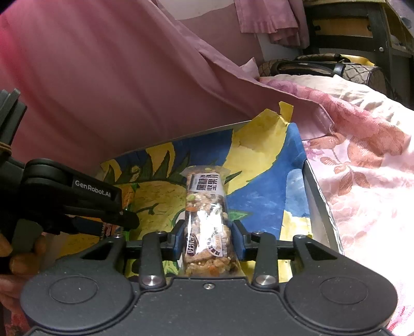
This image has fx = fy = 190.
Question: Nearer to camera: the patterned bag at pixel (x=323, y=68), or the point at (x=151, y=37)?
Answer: The point at (x=151, y=37)

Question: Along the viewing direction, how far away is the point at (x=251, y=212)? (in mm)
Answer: 181 mm

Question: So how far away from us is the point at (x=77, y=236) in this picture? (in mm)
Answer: 242 mm

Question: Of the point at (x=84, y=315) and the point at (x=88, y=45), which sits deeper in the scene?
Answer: The point at (x=88, y=45)

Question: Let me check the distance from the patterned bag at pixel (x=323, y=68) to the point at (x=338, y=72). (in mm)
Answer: 42 mm

